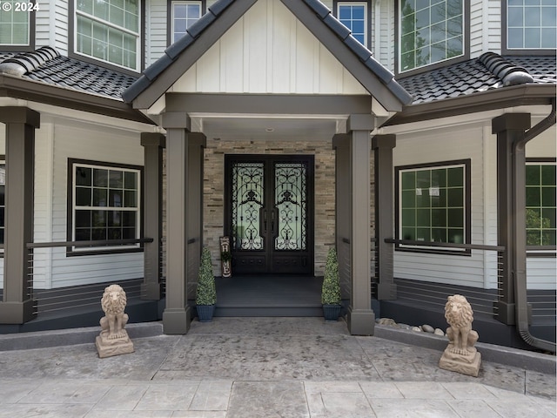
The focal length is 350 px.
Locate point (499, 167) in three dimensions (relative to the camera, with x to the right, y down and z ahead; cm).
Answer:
(288, -54, 454)

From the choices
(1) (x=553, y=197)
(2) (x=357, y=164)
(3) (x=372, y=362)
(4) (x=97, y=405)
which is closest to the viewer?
(4) (x=97, y=405)

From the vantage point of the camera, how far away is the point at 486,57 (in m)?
5.70

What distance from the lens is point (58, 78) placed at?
181 inches

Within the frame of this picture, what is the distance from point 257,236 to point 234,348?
3550 mm

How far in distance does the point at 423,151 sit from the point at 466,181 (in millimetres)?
953

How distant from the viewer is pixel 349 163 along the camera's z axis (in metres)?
5.10

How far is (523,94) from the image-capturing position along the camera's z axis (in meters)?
3.98

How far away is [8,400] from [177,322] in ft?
5.91

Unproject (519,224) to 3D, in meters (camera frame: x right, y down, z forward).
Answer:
(3.00, 0.19, 4.35)

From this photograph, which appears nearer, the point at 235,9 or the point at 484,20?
the point at 235,9

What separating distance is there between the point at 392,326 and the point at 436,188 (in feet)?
9.60

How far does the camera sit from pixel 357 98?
4449 mm

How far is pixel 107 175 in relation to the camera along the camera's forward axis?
6355 millimetres

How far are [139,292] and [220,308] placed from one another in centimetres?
160

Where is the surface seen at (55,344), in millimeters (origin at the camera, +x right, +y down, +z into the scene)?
(-2653, 1608, 4152)

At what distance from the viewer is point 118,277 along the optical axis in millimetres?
6371

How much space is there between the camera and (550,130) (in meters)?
5.55

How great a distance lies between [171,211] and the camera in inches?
175

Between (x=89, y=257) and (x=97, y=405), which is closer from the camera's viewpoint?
(x=97, y=405)

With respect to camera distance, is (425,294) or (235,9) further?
(425,294)

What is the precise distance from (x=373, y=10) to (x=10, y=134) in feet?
22.0

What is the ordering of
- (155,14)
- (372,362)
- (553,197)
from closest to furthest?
(372,362), (553,197), (155,14)
